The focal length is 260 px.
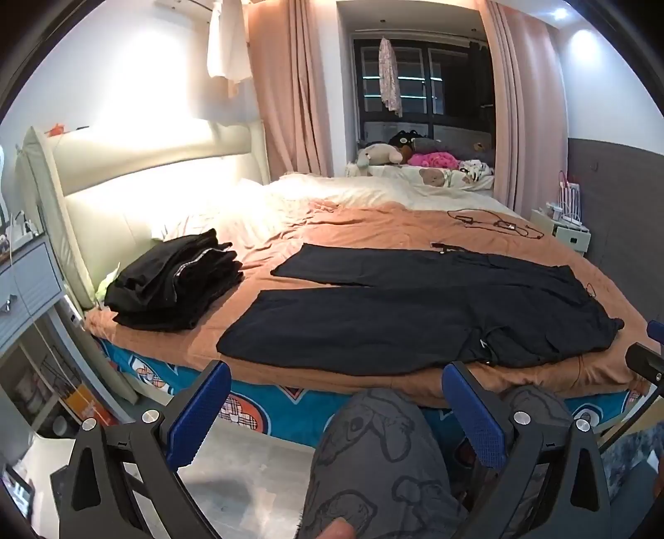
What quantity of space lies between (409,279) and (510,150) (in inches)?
65.24

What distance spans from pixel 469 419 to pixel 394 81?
2389mm

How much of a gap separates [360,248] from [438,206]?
0.70 metres

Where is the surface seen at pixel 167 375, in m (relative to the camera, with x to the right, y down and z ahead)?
(-0.380, 0.203, 0.471)

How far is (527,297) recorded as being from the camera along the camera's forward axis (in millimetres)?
445

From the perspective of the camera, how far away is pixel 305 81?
1394 millimetres

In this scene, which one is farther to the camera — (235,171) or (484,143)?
(484,143)

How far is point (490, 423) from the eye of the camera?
64mm

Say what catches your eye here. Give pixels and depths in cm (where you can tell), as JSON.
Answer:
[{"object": "nightstand", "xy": [25, 274]}, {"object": "headboard", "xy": [137, 187], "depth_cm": 78.0}]

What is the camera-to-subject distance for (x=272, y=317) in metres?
0.48

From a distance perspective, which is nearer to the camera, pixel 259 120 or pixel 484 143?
pixel 259 120

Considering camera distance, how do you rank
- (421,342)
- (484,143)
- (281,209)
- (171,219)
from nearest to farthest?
1. (421,342)
2. (171,219)
3. (281,209)
4. (484,143)

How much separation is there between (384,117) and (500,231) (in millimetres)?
2069

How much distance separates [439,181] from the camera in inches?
67.03

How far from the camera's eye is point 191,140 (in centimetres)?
107.5

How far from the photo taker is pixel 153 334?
1.440 ft

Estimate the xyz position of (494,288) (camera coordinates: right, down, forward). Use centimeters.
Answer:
(36.0, 0.3, 48.7)

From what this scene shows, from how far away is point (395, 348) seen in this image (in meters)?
0.39
